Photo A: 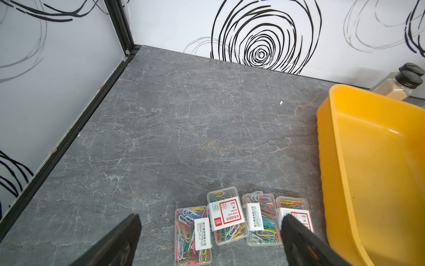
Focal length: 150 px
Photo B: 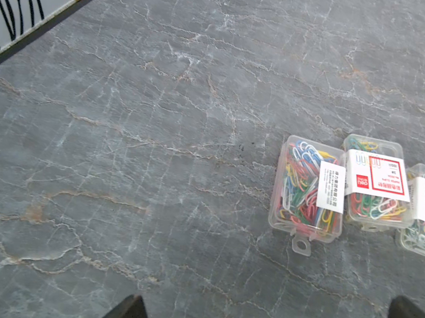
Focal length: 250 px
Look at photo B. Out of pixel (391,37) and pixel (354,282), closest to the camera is pixel (354,282).
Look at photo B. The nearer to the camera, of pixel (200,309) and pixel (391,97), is pixel (200,309).
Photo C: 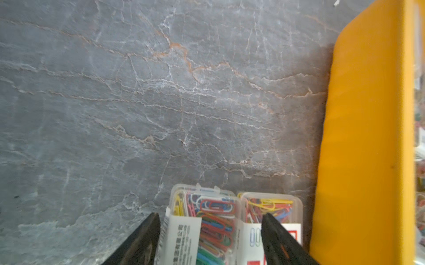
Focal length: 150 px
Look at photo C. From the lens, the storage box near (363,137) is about 11.1 cm away.
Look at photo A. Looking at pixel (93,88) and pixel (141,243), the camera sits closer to pixel (141,243).
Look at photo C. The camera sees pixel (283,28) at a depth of 17.1 cm.
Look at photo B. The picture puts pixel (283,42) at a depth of 26.9 cm.
